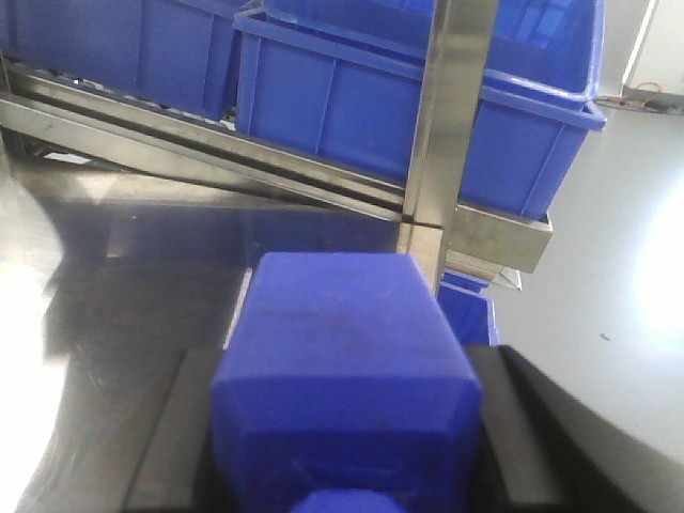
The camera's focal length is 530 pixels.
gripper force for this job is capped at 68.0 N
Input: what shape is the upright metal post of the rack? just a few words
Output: long, straight and square-edged
Input: Which is farther out, the spot at column 123, row 357 or the smaller blue bin @ column 470, row 310?
Output: The smaller blue bin @ column 470, row 310
Input: Looking at this photo, what's the depth of the spot at column 481, row 188?
Output: 0.681 meters
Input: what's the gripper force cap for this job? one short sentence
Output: the gripper force is capped at 68.0 N.
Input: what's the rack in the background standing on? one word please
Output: floor
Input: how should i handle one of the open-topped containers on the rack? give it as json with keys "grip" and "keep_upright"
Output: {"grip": "by the rim", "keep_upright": true}
